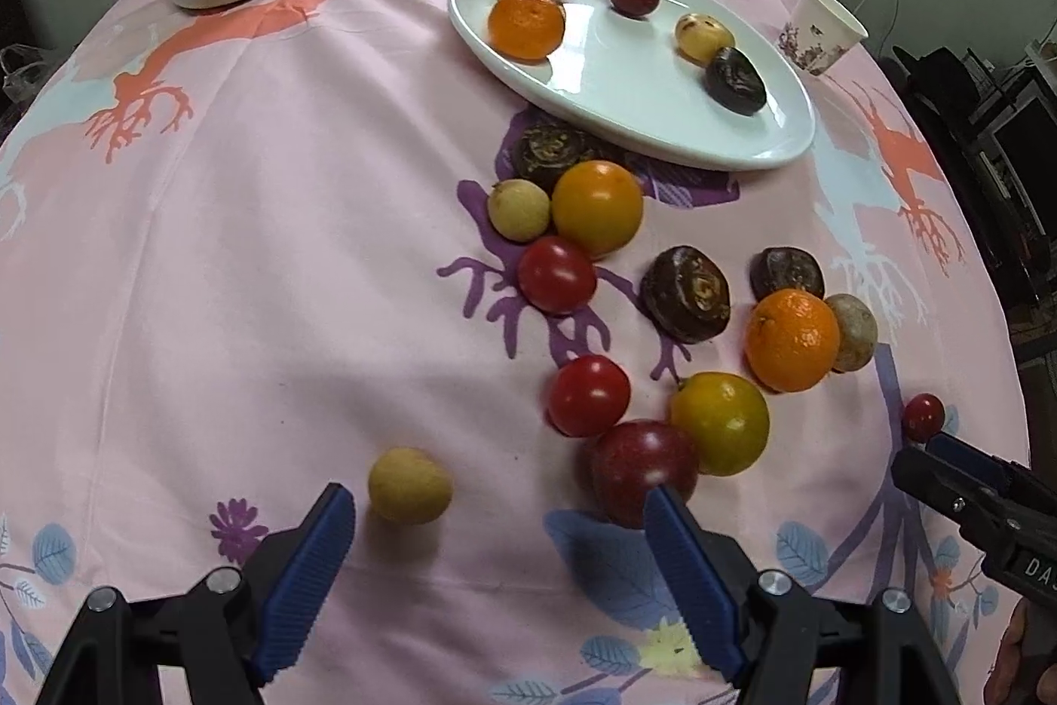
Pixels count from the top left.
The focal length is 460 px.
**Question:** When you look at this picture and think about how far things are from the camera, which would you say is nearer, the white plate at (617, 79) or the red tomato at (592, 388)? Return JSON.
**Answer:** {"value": "red tomato"}

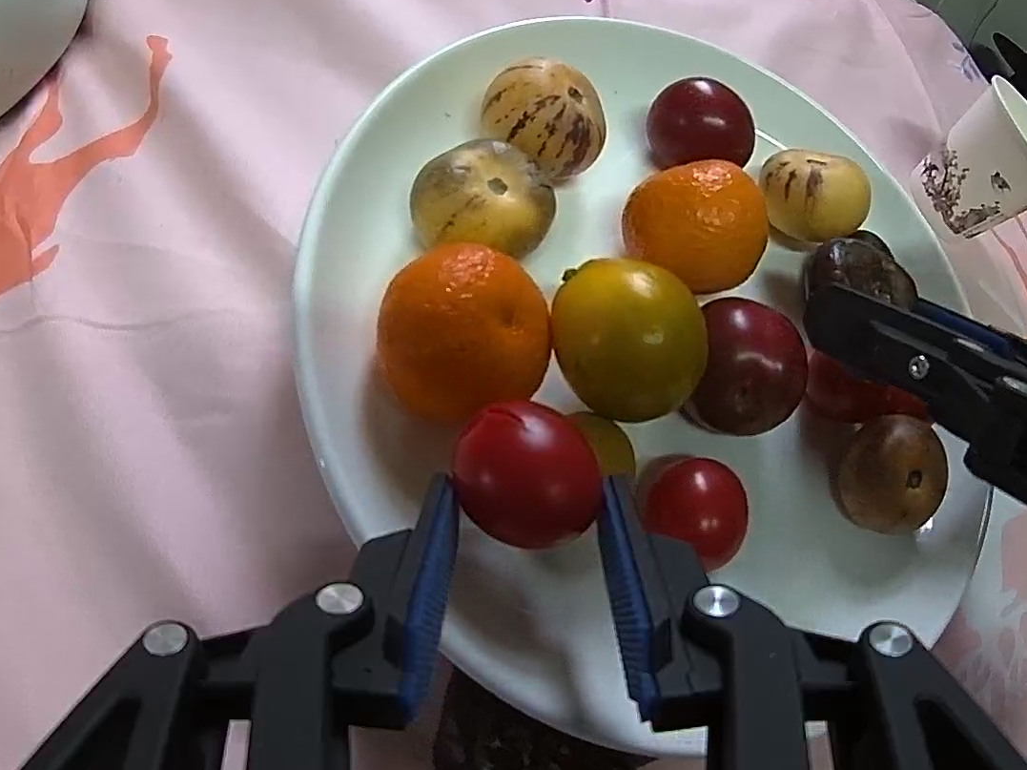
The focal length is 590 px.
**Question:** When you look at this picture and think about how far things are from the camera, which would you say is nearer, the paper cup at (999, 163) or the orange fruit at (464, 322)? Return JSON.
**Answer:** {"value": "orange fruit"}

